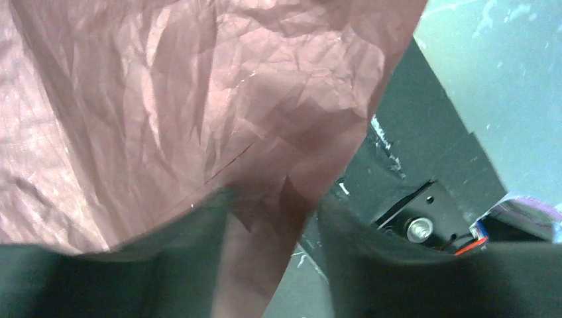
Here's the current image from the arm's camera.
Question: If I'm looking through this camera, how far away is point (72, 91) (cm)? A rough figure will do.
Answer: 16

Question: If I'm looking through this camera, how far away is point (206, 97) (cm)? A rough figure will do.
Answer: 17

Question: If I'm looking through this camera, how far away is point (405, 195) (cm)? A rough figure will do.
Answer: 21

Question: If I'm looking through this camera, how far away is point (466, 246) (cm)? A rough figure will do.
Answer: 23

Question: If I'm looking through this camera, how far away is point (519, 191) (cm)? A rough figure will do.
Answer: 23

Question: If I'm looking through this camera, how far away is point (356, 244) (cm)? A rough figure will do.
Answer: 8

